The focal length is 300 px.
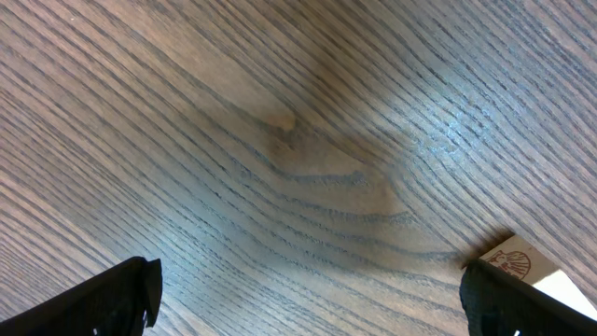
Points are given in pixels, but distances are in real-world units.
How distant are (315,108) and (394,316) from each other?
11.3 cm

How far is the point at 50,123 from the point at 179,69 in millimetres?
75

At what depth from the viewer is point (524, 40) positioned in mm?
121

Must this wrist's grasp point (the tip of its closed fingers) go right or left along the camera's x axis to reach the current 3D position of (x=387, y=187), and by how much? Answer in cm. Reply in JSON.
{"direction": "right", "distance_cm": 4.1}

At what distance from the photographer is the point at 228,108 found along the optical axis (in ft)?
0.458

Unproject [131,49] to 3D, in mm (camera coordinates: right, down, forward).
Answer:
(-78, -55, 138)

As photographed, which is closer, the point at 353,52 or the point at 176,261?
the point at 353,52

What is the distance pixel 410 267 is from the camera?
149mm

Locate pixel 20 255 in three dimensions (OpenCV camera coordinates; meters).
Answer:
(-0.160, 0.049, 0.172)

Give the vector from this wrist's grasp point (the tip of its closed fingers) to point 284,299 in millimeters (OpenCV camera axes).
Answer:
(-7, 35, 65)

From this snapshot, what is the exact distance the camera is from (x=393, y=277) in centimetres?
15.1

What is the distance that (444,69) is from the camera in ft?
0.413

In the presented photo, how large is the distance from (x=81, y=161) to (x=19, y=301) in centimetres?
10.3

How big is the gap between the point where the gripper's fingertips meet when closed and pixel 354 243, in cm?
6.0

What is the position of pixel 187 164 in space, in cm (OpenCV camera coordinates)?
(-5.5, -0.2, 14.8)

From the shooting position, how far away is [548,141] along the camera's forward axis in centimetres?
12.8

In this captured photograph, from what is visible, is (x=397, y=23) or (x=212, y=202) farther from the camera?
(x=212, y=202)

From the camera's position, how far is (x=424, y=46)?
0.409ft

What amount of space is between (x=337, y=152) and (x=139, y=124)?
0.096 meters

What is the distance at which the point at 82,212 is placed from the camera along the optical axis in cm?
16.1

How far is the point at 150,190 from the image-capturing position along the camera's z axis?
0.154m

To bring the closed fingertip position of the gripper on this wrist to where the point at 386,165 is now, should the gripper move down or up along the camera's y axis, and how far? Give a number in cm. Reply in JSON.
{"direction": "up", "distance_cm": 3.5}

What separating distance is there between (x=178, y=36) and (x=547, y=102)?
0.161 metres

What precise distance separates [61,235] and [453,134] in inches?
8.23

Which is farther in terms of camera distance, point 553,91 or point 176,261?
point 176,261
